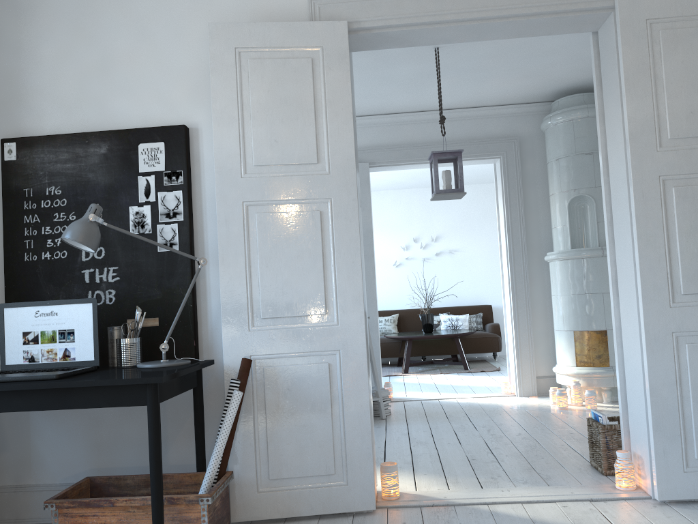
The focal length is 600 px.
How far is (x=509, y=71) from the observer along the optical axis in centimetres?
498

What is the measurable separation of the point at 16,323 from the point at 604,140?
117 inches

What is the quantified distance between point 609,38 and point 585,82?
8.39ft

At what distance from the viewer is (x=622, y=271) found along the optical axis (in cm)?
299

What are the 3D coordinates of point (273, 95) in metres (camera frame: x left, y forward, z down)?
(0.36, 2.87, -0.84)

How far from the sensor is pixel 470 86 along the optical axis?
17.4 ft

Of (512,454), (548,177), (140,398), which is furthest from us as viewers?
(548,177)

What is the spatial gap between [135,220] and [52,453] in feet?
4.03

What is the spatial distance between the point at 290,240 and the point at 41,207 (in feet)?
4.17

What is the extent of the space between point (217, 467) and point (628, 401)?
6.62ft

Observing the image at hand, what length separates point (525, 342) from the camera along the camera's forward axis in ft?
19.0

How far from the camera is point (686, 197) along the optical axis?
9.08ft

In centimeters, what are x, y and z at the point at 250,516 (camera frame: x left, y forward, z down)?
(45, 276, 111)

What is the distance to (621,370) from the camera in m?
3.10

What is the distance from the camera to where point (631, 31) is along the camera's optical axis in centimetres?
282

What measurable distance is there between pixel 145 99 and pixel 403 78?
2563mm

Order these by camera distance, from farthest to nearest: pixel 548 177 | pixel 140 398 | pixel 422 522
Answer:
pixel 548 177
pixel 422 522
pixel 140 398

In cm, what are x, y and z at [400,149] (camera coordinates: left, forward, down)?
(-51, 595, -122)

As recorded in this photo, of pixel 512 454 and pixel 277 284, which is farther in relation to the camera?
pixel 512 454

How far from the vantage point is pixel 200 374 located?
2.76 metres

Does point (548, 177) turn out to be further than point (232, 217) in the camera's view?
Yes

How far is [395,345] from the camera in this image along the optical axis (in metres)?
8.89

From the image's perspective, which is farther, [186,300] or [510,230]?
[510,230]
